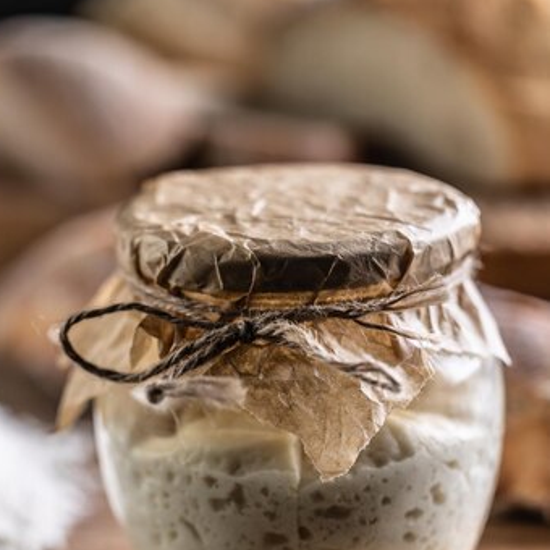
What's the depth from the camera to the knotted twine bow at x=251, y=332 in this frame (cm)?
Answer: Roughly 46.2 centimeters
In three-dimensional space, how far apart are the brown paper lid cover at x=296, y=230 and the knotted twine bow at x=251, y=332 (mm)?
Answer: Roughly 26 millimeters
